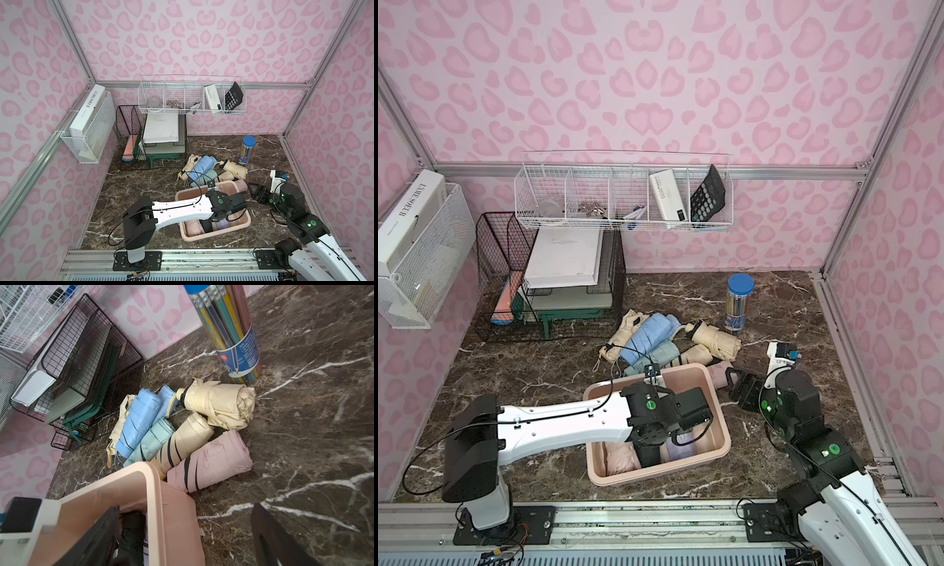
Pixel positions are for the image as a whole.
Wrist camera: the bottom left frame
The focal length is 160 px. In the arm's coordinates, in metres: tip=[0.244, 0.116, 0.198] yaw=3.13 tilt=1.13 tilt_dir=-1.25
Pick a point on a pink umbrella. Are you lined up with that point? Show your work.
Pink umbrella: at (211, 460)
Spot straight below the gripper: (253, 527)
Gap right in the picture ~ -0.034 m
Gap up in the picture ~ 0.087 m
Picture right, in the arm's axes = (cos(yaw), sin(yaw)) = (cos(3.13), sin(3.13)) = (-1.000, 0.012)
Picture up, in the arm's axes = (-sin(yaw), cos(yaw)) = (-0.012, -1.000)
Move = gap right * picture right + gap up * picture up = -0.034 * (-1.000, 0.012) + 0.087 * (-0.012, -1.000) = (0.033, -0.087) m
Target = tip + move = (0.244, 0.116) + (0.033, -0.087) = (0.277, 0.029) m
Length of the move = sqrt(0.033**2 + (-0.087)**2) = 0.093 m
Lined up (within 0.02 m)? 0.093 >= 0.02, so no
